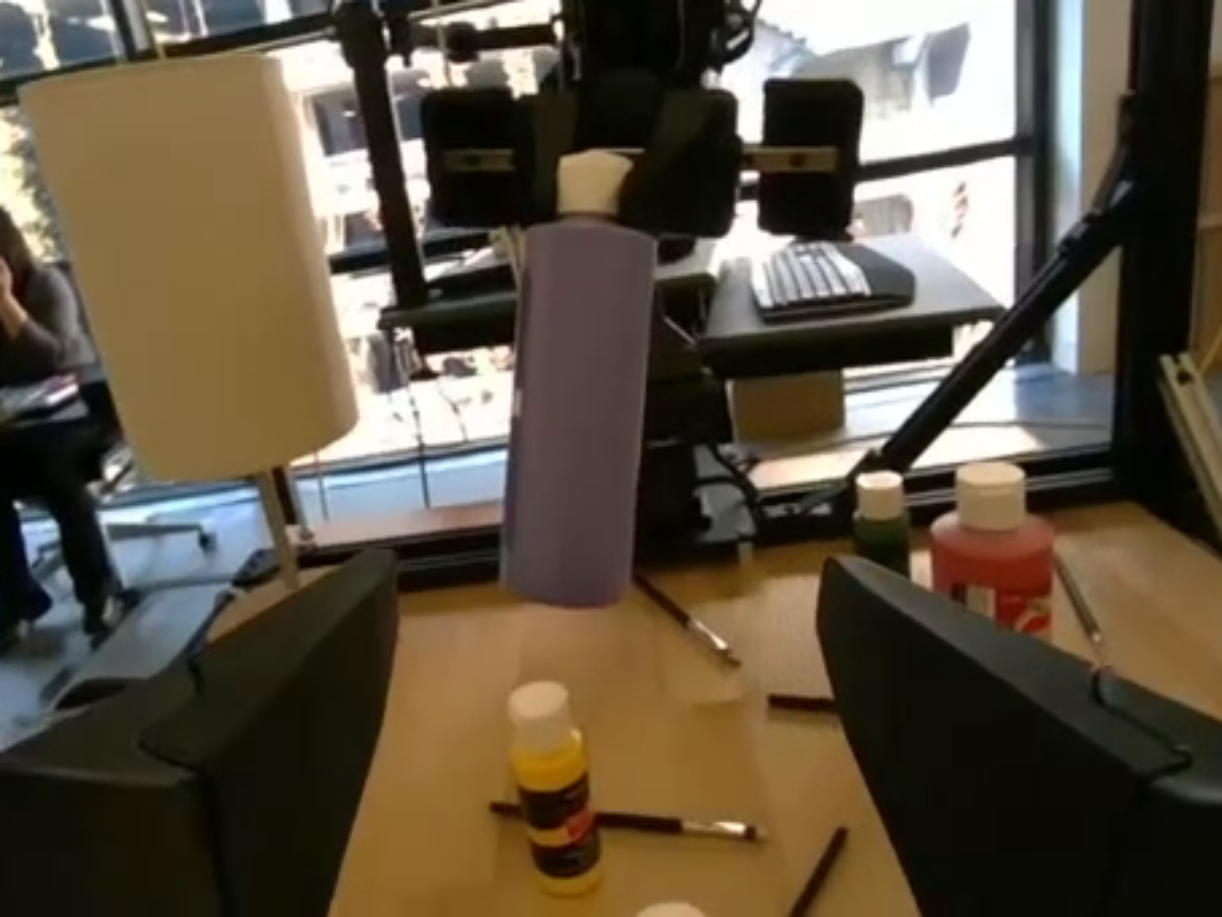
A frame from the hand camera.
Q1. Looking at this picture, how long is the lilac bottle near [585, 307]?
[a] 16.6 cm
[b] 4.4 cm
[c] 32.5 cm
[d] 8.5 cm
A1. a

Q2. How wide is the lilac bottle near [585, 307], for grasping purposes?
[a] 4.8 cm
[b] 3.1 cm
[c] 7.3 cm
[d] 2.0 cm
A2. a

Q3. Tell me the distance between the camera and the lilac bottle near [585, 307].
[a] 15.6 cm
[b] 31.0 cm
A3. b

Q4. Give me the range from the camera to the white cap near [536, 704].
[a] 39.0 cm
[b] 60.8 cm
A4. a

